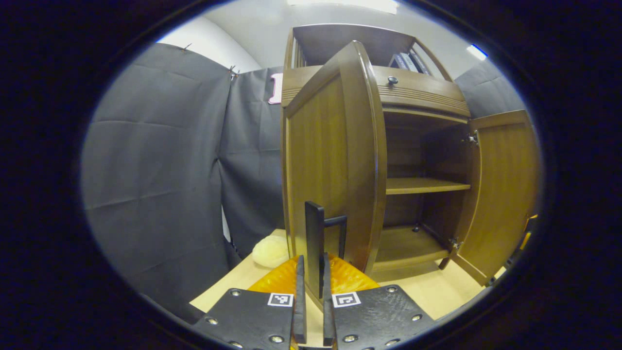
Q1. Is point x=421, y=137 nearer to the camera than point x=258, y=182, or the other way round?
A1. point x=421, y=137

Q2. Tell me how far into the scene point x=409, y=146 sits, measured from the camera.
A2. about 24.4 inches

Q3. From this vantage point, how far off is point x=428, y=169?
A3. about 22.9 inches

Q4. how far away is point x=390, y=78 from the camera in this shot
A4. about 11.1 inches

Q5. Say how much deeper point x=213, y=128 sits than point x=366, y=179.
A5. about 27.3 inches

